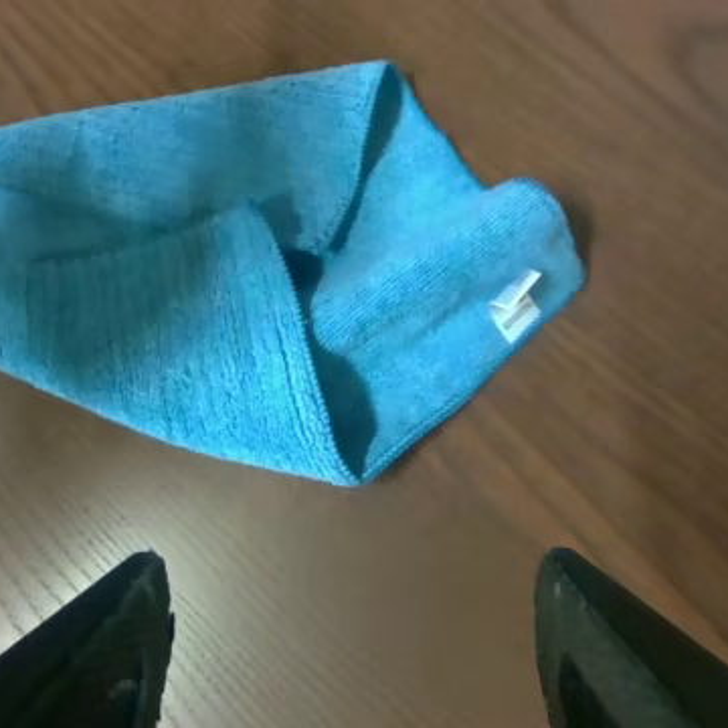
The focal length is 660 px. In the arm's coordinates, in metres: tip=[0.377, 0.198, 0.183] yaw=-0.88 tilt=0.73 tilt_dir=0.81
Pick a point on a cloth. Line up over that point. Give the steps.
Cloth: pixel (231, 253)
Spot straight below the gripper: (392, 574)
Gap right in the image ~ -0.073 m
Gap up in the image ~ 0.141 m
Image right, in the arm's axes = (cos(yaw), sin(yaw)) = (cos(-0.88), sin(-0.88)) = (0.637, -0.771)
Image up, in the arm's axes = (-sin(yaw), cos(yaw)) = (0.771, 0.637)
Move = gap right * image right + gap up * image up = -0.073 * (0.637, -0.771) + 0.141 * (0.771, 0.637) = (0.062, 0.146) m
New position = tip + move = (0.377, 0.198) + (0.062, 0.146) = (0.439, 0.344) m
Length of the move = sqrt(0.062**2 + 0.146**2) = 0.159 m
Lined up before the move (within 0.02 m)? 0.159 >= 0.02, so no
